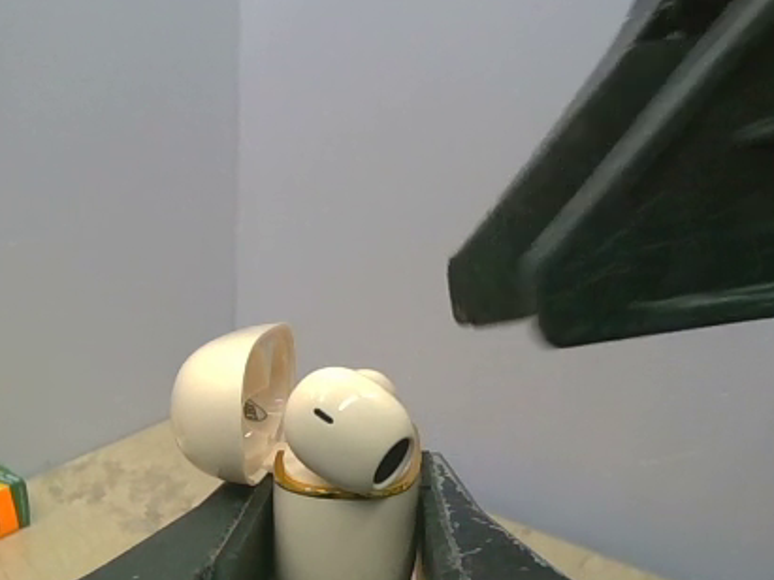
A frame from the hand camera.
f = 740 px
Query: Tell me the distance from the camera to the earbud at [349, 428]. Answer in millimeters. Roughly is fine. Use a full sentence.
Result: The earbud at [349, 428] lies at roughly 104 mm from the camera.
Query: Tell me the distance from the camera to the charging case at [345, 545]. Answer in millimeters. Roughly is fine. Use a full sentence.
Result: The charging case at [345, 545] lies at roughly 109 mm from the camera.
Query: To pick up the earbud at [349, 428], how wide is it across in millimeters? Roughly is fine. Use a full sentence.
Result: To fit around the earbud at [349, 428], the fingers should spread 17 mm.
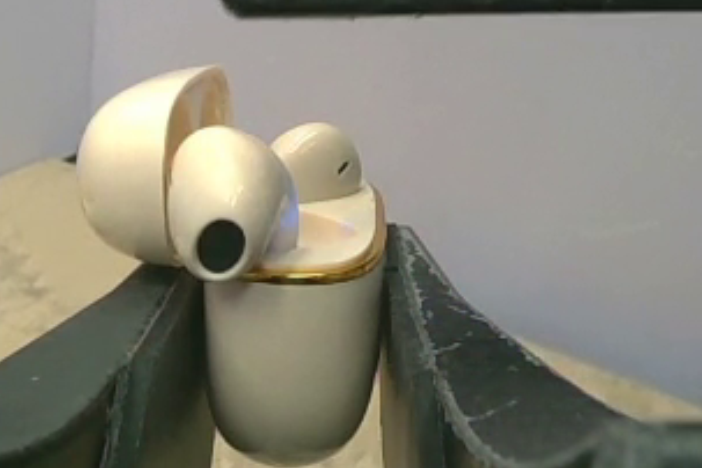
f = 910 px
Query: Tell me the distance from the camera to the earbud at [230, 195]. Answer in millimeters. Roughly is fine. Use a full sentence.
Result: The earbud at [230, 195] lies at roughly 100 mm from the camera.
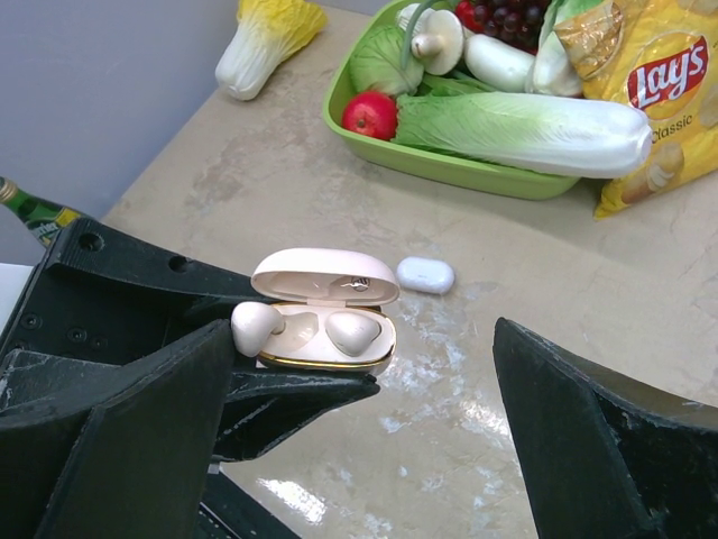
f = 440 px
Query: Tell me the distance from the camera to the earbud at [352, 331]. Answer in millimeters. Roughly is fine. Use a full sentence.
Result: The earbud at [352, 331] lies at roughly 153 mm from the camera.
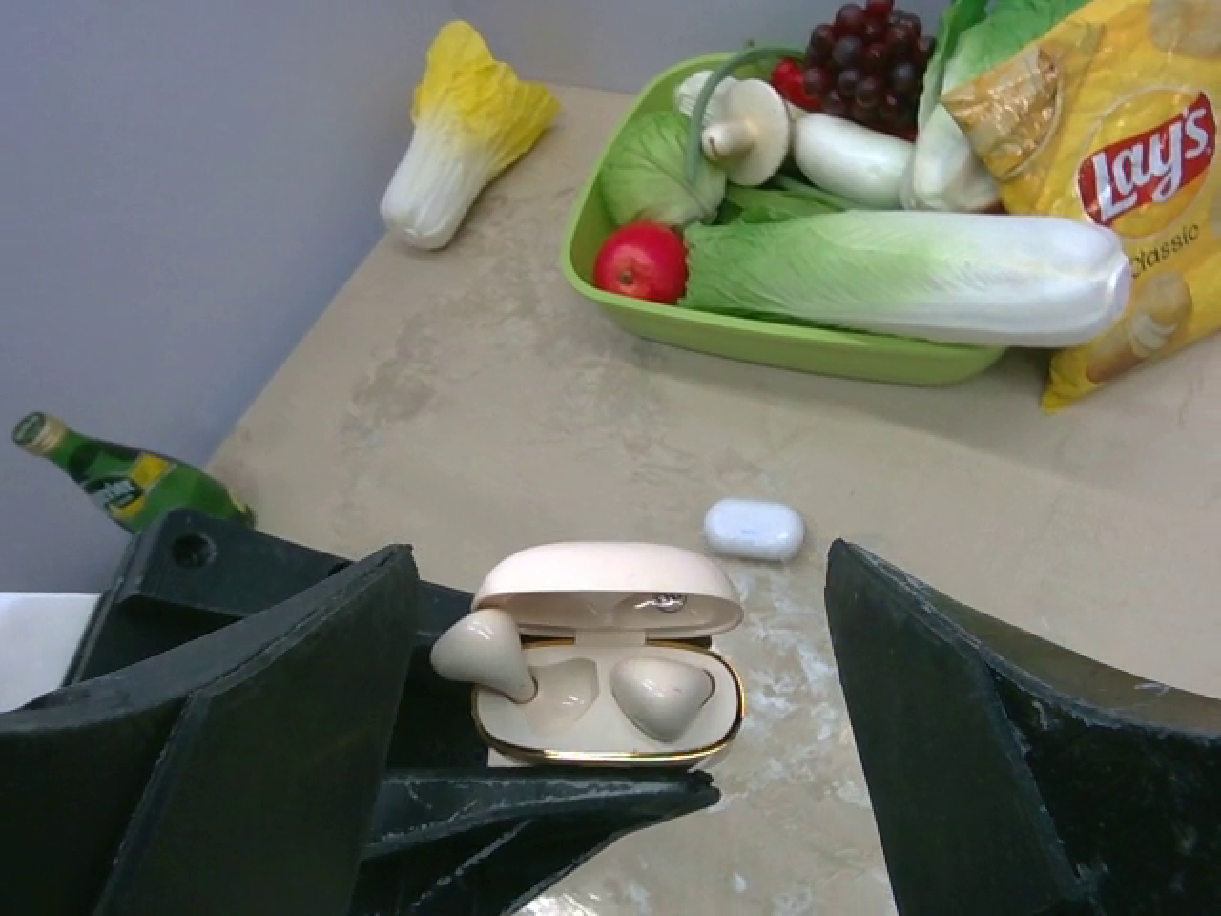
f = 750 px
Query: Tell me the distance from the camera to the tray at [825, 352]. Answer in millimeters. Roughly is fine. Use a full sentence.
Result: The tray at [825, 352] lies at roughly 515 mm from the camera.
